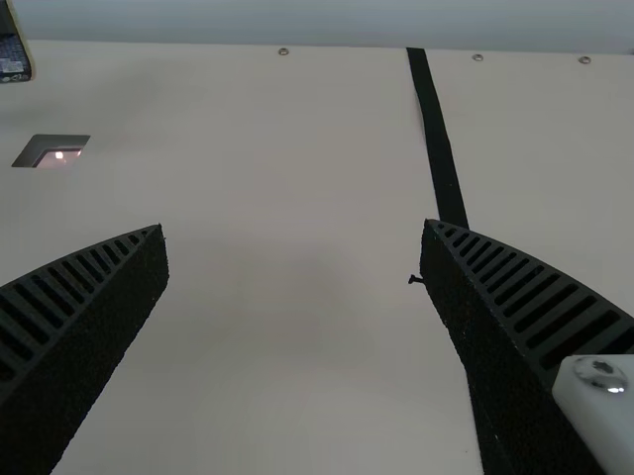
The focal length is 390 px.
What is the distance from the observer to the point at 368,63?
19.18 inches

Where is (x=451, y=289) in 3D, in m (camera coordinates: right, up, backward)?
(0.035, -0.014, -0.101)

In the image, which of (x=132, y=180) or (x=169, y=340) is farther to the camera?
(x=132, y=180)

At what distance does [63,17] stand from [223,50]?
0.249m

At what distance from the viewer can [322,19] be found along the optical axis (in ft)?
1.754

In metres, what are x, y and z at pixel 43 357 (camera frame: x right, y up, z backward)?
(-0.049, -0.022, -0.069)

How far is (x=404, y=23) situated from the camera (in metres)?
0.533

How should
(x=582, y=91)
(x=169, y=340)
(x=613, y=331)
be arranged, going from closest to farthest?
(x=613, y=331), (x=169, y=340), (x=582, y=91)

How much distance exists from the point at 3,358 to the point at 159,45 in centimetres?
56.1

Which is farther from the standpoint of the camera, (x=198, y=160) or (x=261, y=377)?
(x=198, y=160)

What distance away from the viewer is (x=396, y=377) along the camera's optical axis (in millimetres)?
259

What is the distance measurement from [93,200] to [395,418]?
1.027ft

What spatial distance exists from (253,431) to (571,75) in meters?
0.533

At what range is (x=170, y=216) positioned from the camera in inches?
13.40

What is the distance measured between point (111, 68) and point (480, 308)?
549 mm

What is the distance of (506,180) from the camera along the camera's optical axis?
36.8 cm

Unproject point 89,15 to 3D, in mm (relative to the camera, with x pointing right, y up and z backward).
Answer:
(-323, 315, -545)

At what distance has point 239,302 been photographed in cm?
29.1

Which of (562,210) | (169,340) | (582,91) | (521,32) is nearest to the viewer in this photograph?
(169,340)

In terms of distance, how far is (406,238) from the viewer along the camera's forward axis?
0.327 meters

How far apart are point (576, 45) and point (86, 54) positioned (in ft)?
2.195

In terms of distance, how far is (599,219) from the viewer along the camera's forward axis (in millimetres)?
341

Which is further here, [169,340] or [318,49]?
[318,49]
